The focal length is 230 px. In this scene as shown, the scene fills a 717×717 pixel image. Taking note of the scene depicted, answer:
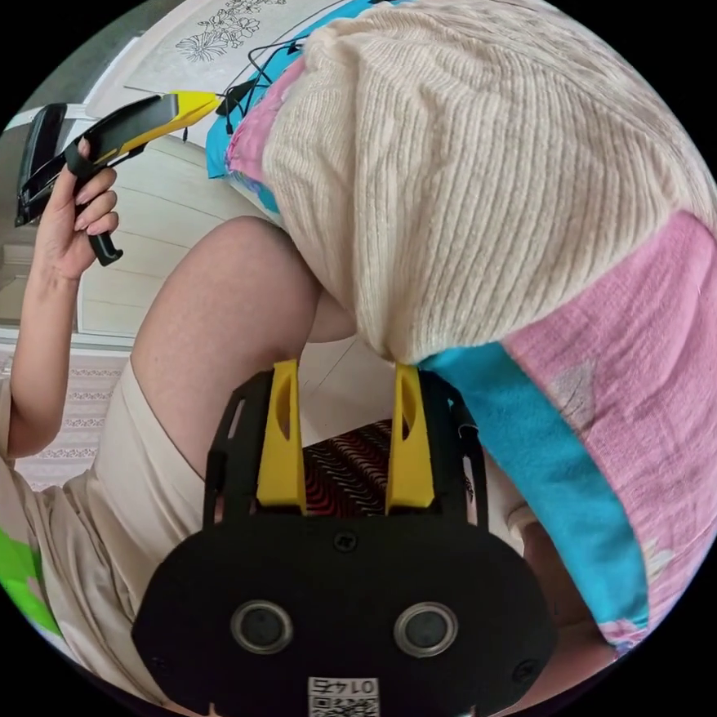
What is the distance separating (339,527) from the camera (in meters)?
0.046

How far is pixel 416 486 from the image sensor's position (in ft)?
0.203

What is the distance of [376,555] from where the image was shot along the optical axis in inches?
1.59

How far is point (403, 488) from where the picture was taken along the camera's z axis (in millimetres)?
61

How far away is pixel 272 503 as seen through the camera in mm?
56

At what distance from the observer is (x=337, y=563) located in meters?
0.039

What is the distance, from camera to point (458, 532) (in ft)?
0.147

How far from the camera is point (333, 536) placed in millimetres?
44
